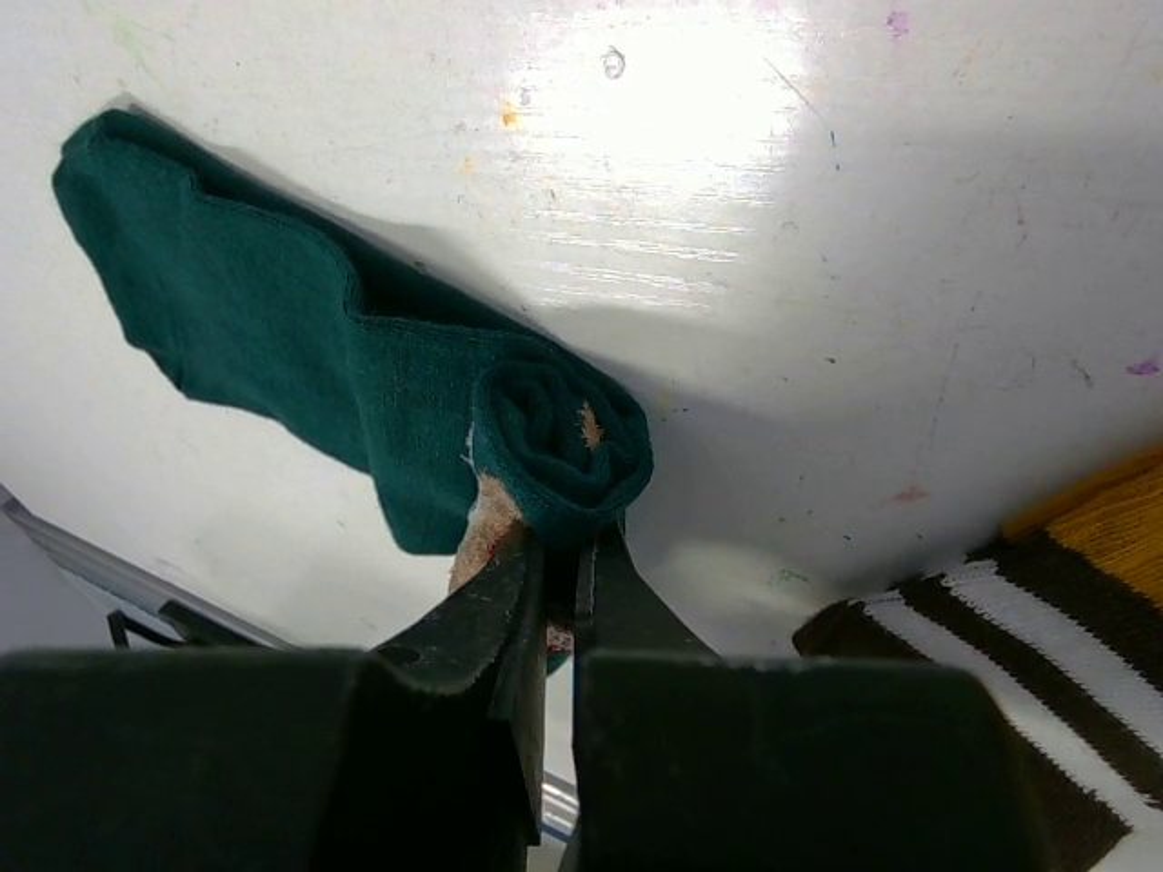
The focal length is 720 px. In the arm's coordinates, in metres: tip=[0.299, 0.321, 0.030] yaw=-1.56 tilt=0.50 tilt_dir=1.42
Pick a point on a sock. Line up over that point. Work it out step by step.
Sock: at (268, 309)
Where the gripper would land: (609, 465)
Offset right in the picture ≈ -0.089 m
Offset up in the picture ≈ 0.019 m
Picture right, in the arm's axes = (cos(yaw), sin(yaw)) = (cos(-1.56), sin(-1.56)) = (0.011, -1.000)
Picture up, in the arm's axes = (-sin(yaw), cos(yaw)) = (1.000, 0.011)
Move = offset right · picture right + offset up · picture up = -0.089 · (0.011, -1.000) + 0.019 · (1.000, 0.011) = (0.018, 0.089) m
Target = tip + move = (0.299, 0.321) + (0.018, 0.089) = (0.317, 0.410) m
Length of the move = √(0.018² + 0.089²) = 0.091 m
Lined up before moving (within 0.02 m)? 0.091 ≥ 0.02, so no
